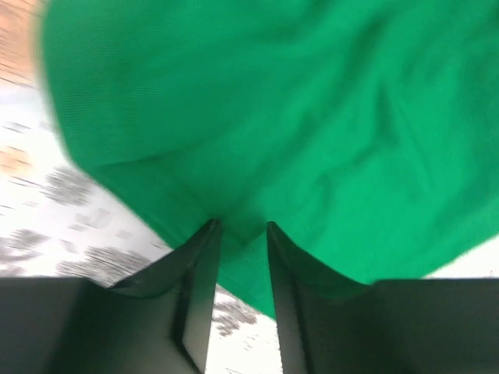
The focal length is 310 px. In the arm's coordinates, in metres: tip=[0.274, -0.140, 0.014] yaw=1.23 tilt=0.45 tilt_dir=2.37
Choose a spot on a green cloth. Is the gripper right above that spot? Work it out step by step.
Green cloth: at (335, 120)
Spot straight below the gripper: (239, 223)
Gap right in the image ~ 0.045 m
Gap up in the image ~ 0.049 m
Image right, in the arm's axes = (cos(yaw), sin(yaw)) = (cos(1.23), sin(1.23)) = (0.334, 0.942)
Image up, in the arm's axes = (-sin(yaw), cos(yaw)) = (-0.942, 0.334)
Move = gap right * image right + gap up * image up = 0.045 * (0.334, 0.942) + 0.049 * (-0.942, 0.334) = (-0.031, 0.059) m
Goal = tip + move = (0.274, -0.140) + (-0.031, 0.059) = (0.243, -0.081) m
Length of the move = sqrt((-0.031)**2 + 0.059**2) = 0.067 m
Lined up (within 0.02 m)? 0.067 >= 0.02, so no
